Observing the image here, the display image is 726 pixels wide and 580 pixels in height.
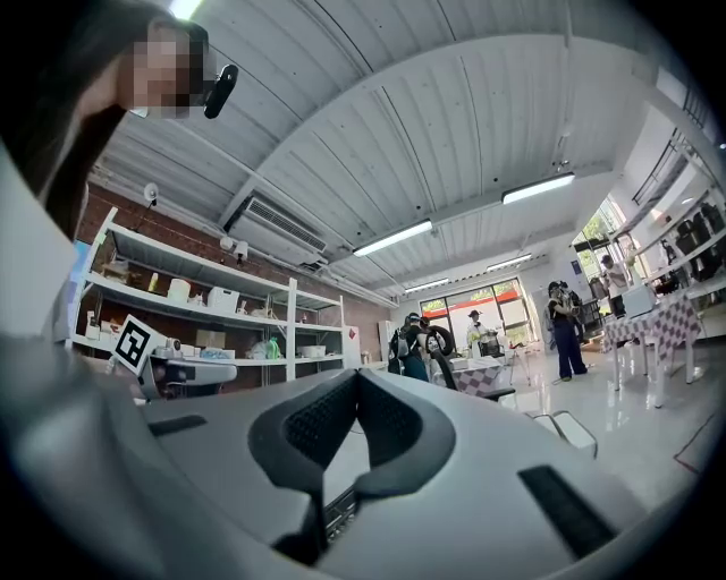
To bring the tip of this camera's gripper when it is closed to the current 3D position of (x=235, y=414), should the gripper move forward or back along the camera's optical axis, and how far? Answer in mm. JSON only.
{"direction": "back", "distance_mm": 59}

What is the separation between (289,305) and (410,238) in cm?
228.7

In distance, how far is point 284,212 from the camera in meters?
2.134

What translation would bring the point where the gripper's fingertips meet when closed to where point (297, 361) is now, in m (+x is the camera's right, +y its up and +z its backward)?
(-0.725, -0.829, -1.710)

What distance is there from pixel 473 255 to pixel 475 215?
4.535 ft

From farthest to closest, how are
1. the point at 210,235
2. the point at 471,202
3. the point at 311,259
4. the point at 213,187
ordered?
1. the point at 311,259
2. the point at 471,202
3. the point at 210,235
4. the point at 213,187

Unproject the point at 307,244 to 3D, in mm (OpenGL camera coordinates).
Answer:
(-782, 617, -2418)

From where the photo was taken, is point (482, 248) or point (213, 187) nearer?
point (213, 187)

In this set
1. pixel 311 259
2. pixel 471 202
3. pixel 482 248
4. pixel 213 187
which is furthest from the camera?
pixel 482 248

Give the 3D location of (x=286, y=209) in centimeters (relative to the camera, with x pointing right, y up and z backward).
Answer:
(-102.4, 105.8, -212.2)

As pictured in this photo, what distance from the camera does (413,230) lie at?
215.6 cm

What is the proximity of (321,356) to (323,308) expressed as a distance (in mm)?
1056

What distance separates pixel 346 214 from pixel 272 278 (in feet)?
4.937

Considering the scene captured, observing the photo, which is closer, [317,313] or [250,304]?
[250,304]

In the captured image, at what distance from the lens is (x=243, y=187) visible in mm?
1453

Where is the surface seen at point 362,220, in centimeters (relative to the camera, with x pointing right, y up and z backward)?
(2.0, 99.5, -248.8)

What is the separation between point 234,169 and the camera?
140.5 cm

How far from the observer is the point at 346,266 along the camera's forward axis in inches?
151.03

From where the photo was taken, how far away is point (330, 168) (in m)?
1.650

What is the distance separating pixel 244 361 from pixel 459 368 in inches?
78.20

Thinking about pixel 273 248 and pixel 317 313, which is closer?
pixel 273 248

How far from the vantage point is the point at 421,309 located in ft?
18.426

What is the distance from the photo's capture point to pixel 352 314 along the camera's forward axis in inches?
163.13

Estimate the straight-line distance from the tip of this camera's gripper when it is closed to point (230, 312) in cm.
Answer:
177.8

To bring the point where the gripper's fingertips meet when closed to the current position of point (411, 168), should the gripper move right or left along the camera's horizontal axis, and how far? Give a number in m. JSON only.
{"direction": "right", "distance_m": 0.581}

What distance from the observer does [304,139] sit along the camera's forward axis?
1308mm

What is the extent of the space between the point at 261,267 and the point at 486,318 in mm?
5914
